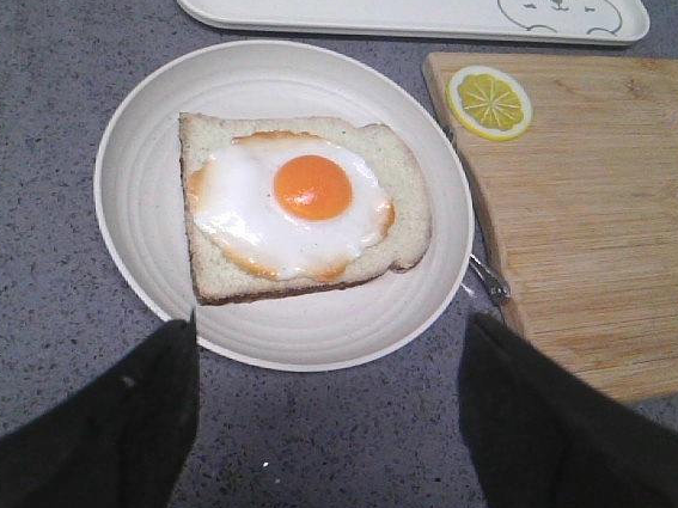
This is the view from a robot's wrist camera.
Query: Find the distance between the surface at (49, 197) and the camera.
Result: 293 millimetres
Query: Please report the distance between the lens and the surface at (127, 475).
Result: 83 millimetres
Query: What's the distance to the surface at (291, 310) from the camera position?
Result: 297 millimetres
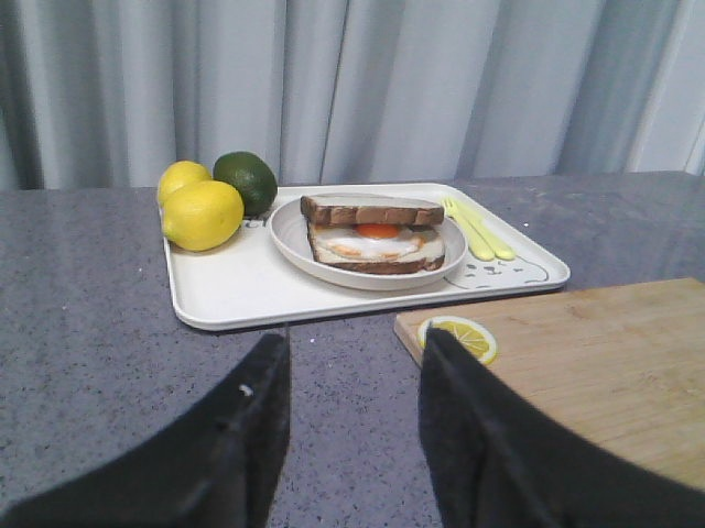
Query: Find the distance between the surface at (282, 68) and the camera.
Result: 666 millimetres
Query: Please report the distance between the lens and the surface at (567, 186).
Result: 827 millimetres
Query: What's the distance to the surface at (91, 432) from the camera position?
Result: 314 millimetres
